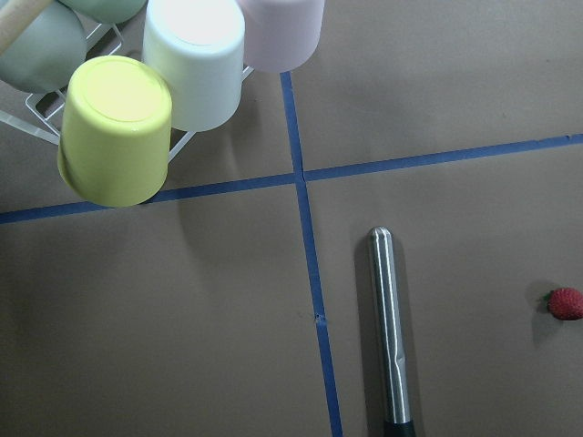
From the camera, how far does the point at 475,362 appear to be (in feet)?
1.297

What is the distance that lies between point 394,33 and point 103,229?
33.2cm

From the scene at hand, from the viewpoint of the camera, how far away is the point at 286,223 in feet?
1.297

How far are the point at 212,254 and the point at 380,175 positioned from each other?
17.4cm

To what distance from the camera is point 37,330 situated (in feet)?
1.254

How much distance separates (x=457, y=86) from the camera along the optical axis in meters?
0.407

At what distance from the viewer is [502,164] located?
15.95 inches

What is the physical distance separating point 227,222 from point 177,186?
57 millimetres

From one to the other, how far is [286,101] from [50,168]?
0.227m

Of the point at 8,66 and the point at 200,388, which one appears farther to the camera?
the point at 200,388

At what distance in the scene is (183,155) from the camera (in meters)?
0.395

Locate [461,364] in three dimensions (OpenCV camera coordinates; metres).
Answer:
(0.158, 0.134, 0.395)

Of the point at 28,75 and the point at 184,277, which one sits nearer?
the point at 28,75

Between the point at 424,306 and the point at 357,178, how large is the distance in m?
0.135

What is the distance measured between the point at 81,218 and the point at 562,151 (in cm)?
45.9

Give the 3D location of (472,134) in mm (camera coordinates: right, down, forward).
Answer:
(173, -83, 406)

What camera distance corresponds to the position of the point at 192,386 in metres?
0.385

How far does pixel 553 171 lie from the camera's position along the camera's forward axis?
40.6cm

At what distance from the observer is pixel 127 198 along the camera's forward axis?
0.294m

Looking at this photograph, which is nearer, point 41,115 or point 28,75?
point 28,75

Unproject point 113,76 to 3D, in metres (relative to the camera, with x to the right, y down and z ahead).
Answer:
(-0.105, -0.085, 0.248)
